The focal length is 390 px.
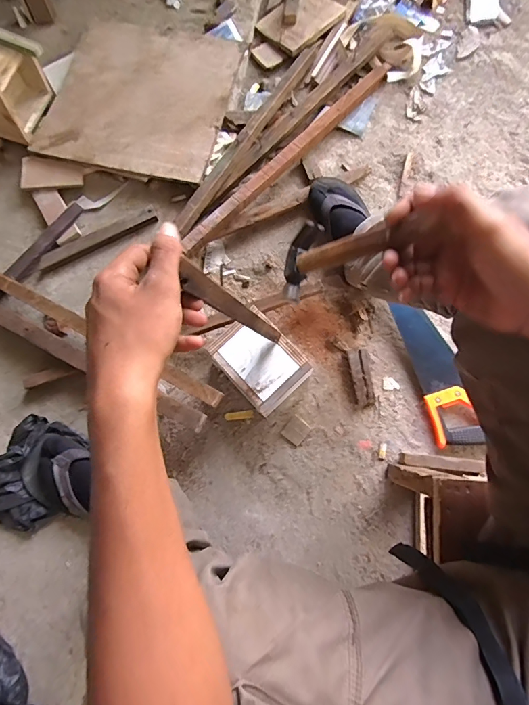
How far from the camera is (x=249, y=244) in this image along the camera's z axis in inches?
33.23

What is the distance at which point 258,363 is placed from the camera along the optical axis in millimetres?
693

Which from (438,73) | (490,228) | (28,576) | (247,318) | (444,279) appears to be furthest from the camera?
(438,73)

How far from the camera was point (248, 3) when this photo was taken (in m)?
0.95

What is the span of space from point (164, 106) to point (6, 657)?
3.488 ft

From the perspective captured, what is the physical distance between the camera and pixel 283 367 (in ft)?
2.26

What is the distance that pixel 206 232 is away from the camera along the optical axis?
0.77m

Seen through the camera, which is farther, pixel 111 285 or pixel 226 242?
pixel 226 242

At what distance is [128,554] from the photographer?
0.21 m

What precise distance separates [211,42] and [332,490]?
992 millimetres

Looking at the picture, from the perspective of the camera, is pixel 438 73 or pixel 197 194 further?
pixel 438 73

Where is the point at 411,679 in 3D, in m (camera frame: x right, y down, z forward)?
(0.116, 0.259, 0.310)

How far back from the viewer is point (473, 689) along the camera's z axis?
333mm

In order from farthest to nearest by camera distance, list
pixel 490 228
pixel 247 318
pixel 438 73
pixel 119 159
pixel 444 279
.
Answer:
pixel 438 73 → pixel 119 159 → pixel 247 318 → pixel 444 279 → pixel 490 228

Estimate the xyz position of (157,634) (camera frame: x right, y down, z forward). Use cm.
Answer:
(-5.7, 14.9, 20.7)

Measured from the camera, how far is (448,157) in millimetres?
870

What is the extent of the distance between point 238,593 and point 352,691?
10.5cm

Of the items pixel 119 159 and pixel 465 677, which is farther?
pixel 119 159

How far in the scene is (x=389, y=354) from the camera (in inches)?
31.03

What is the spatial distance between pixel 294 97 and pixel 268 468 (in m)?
0.84

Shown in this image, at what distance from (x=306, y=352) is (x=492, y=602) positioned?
0.49 m

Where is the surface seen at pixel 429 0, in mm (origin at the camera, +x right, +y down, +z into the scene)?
(402, -855, 952)

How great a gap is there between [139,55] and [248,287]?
59.0 centimetres
